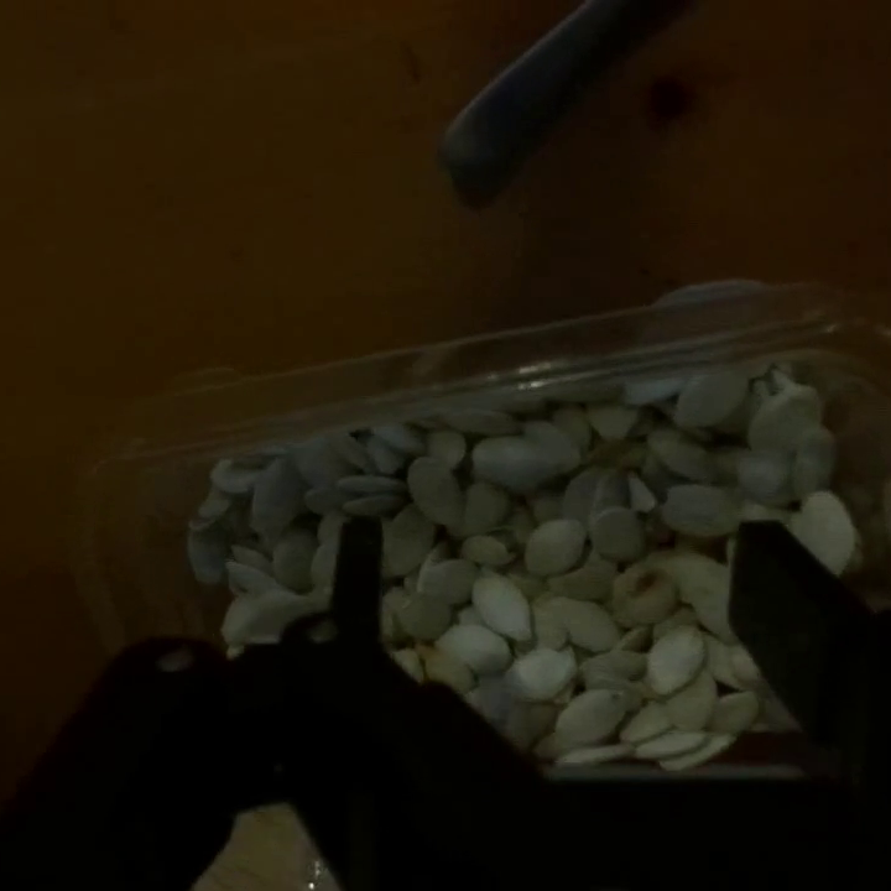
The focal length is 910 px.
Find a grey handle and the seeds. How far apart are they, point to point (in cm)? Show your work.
Grey handle: at (541, 99), depth ≈ 20.7 cm
Seeds: at (504, 606), depth ≈ 22.1 cm
Offset across the image ≈ 11.8 cm
Depth offset = 22.1 - 20.7 = 1.4 cm
Distance = √(offset across the image² + depth offset²) = √(11.8² + 1.4²) = 11.9 cm
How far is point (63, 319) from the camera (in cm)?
25.7
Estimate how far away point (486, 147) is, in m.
0.212
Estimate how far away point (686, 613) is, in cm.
22.3
